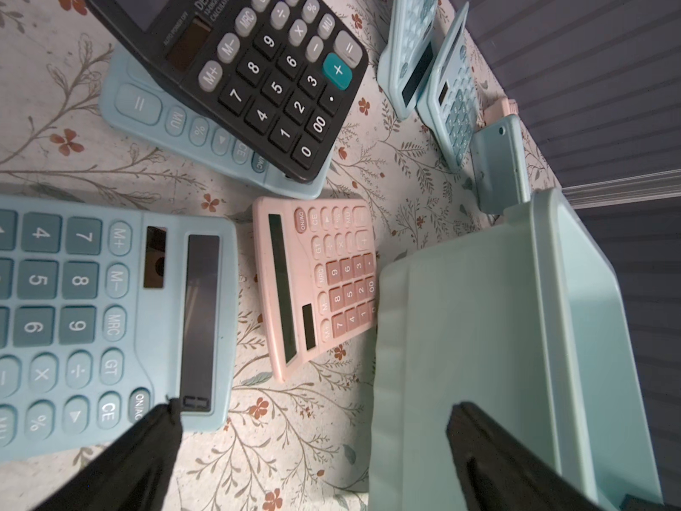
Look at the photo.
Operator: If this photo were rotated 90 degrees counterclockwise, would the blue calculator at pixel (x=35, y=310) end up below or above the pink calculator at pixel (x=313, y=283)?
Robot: below
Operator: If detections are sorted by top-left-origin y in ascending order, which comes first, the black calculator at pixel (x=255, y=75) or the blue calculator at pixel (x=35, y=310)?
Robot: the black calculator
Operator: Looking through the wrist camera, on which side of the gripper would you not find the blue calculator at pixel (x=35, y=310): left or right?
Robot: right
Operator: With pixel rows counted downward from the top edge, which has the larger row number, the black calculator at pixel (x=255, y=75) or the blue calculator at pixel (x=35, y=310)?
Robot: the blue calculator
